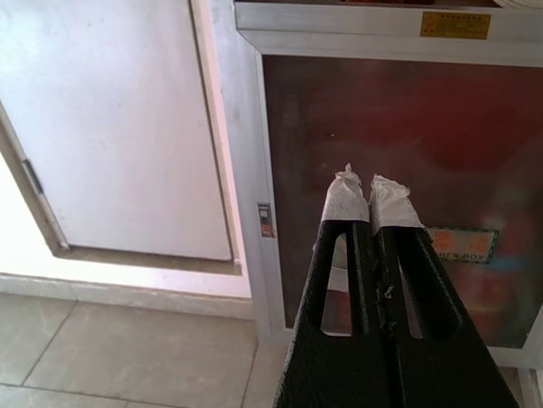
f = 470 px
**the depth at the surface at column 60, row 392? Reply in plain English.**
The surface at column 60, row 392 has a depth from the camera of 134.5 cm.

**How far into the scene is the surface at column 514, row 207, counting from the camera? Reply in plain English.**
The photo places the surface at column 514, row 207 at a depth of 80.4 cm.

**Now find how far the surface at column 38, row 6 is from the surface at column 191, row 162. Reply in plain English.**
The surface at column 191, row 162 and the surface at column 38, row 6 are 43.5 cm apart.

